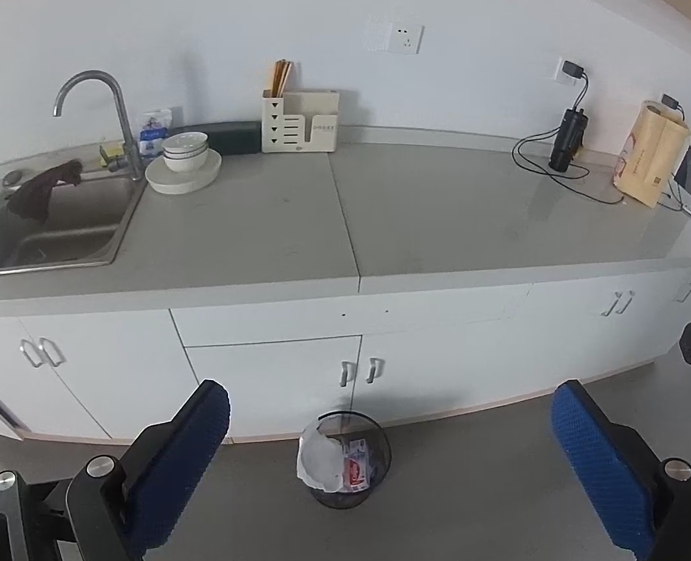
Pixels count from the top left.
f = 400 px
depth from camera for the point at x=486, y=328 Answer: The point at x=486, y=328 sits about 38.9 in away.
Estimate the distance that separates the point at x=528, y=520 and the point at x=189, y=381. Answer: Close to 45.8 in.
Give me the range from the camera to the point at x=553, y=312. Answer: 39.3 in.
